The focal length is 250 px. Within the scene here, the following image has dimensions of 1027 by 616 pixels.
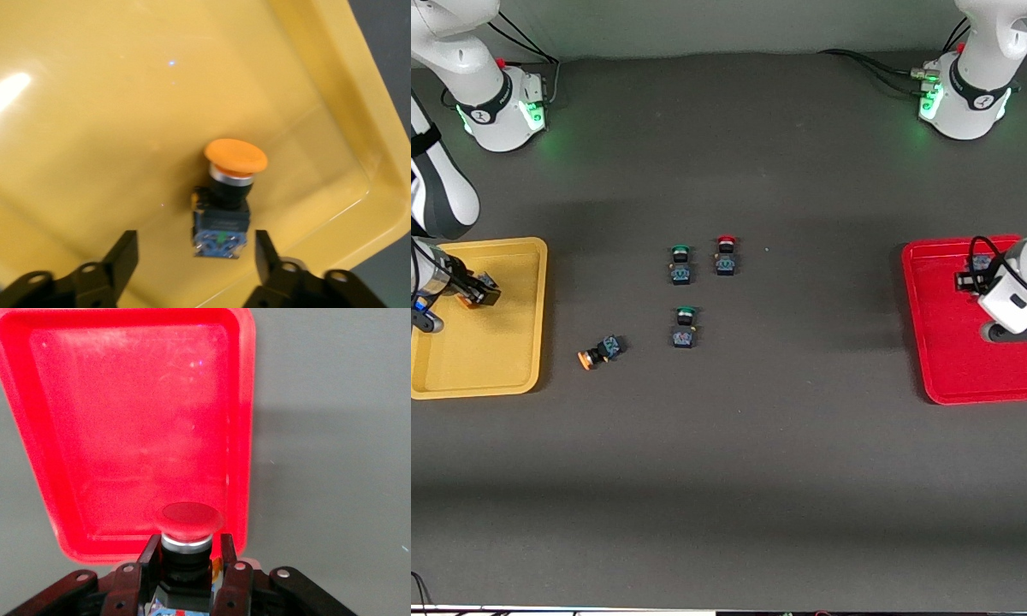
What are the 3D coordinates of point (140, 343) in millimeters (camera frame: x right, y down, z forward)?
(-74, -134, 272)

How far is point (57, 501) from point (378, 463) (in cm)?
43.8

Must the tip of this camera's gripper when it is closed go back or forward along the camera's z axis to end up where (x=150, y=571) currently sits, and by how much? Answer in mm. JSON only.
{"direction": "back", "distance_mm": 35}

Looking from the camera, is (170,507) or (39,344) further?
(39,344)

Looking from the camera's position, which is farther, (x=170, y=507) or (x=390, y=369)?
(x=390, y=369)

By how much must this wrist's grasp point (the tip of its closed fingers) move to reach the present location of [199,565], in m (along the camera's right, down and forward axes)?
(0.006, -0.009, -0.033)

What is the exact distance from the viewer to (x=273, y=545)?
39.3cm

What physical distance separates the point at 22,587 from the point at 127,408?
0.378m

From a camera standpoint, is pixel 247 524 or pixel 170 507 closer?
pixel 170 507

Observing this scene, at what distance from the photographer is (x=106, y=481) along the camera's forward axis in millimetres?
344

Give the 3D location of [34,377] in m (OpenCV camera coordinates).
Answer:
(-0.197, -0.100, 0.282)

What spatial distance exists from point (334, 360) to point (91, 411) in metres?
0.293

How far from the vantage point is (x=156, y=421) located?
1.014 feet

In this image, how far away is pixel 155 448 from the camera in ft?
1.064

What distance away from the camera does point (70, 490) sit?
346 millimetres

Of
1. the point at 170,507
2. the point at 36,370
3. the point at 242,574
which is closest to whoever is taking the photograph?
the point at 242,574

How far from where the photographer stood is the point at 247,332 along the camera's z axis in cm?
24.7

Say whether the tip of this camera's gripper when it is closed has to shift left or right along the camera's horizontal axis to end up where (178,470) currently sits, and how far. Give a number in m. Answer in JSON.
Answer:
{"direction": "left", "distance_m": 0.029}

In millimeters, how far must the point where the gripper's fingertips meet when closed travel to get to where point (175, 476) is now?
186

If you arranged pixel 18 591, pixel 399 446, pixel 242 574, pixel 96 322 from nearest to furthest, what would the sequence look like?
pixel 242 574 → pixel 96 322 → pixel 399 446 → pixel 18 591

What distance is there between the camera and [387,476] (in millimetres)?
344

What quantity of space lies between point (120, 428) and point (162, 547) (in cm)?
21.8

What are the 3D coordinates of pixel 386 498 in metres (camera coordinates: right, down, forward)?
(0.262, 0.049, 0.360)

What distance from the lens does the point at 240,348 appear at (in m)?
0.254

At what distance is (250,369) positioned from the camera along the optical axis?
26.4 centimetres

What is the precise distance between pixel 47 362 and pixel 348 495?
1.393ft

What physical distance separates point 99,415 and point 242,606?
28.6 centimetres
